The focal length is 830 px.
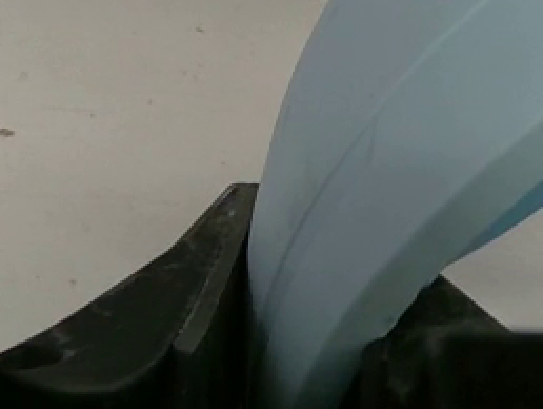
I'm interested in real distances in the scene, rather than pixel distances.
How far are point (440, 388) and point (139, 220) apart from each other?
0.38 m

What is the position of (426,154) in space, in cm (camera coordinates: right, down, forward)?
(1.3, -0.4, 7.1)

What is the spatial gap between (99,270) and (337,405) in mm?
332

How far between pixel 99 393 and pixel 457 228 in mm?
33

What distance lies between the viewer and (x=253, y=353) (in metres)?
0.10

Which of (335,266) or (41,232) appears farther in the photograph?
(41,232)

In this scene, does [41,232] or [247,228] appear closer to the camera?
[247,228]

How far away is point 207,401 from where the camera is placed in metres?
0.08

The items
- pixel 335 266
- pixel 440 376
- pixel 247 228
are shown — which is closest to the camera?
pixel 440 376

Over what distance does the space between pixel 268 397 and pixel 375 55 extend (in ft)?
0.13

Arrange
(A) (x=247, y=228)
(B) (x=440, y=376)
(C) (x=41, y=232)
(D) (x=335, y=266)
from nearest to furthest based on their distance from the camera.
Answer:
(B) (x=440, y=376)
(D) (x=335, y=266)
(A) (x=247, y=228)
(C) (x=41, y=232)

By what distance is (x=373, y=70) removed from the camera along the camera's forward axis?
81mm

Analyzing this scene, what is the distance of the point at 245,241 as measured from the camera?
0.12m

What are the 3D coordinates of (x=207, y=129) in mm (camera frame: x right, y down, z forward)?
(-31, -37, 404)

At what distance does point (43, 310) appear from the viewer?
407 mm

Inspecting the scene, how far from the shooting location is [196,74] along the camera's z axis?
15.99 inches

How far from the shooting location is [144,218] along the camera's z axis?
15.94 inches

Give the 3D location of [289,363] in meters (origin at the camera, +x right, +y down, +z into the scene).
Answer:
(0.002, 0.016, 0.086)

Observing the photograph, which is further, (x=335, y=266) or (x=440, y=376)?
(x=335, y=266)

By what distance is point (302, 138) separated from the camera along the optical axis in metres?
0.09

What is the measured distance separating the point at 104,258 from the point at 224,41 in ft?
0.39

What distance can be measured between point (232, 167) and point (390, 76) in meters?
0.33

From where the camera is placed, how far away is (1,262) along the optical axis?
40.9cm
